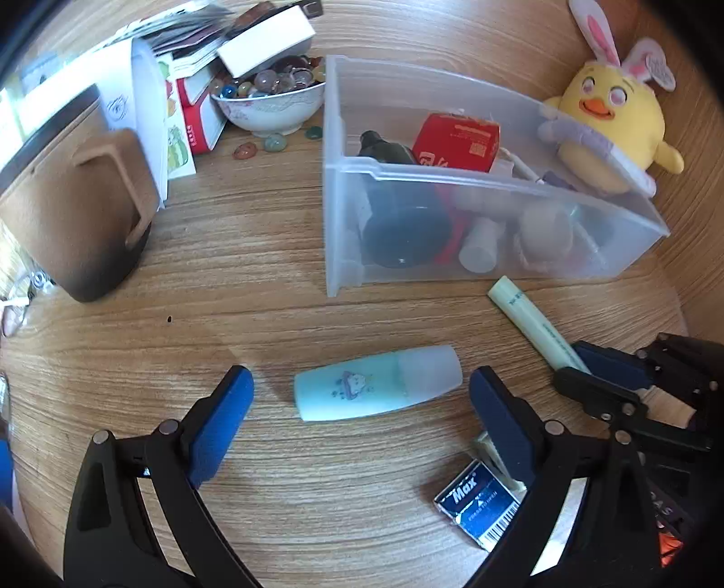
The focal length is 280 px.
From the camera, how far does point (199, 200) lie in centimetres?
17.0

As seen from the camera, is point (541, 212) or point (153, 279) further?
point (153, 279)

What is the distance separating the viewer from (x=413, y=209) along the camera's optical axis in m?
0.094

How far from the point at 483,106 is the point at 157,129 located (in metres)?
0.267

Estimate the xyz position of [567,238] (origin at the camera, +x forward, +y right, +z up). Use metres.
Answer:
(0.119, 0.112, 0.030)

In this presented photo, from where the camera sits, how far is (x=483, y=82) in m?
0.168

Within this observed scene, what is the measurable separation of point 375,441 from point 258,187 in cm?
17.5

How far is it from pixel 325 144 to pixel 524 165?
22.5cm

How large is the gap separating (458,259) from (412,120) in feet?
0.499

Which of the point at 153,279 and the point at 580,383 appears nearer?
the point at 580,383

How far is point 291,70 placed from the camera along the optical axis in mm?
169

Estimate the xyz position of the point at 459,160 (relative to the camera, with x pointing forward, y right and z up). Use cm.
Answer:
(16.1, 6.5, 8.8)

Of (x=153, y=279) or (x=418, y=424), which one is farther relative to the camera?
(x=153, y=279)

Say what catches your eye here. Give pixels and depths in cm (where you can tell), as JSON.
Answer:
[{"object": "light blue bottle", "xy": [378, 388], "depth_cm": 10.7}, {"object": "brown mug", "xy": [76, 217]}, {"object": "yellow plush chick", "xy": [615, 126]}, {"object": "blue staple box", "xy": [479, 502], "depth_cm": 8.7}]

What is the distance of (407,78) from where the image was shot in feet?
0.555

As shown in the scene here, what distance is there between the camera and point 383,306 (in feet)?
0.464

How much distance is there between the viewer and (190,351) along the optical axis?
0.387 ft

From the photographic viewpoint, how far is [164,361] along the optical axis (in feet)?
0.371
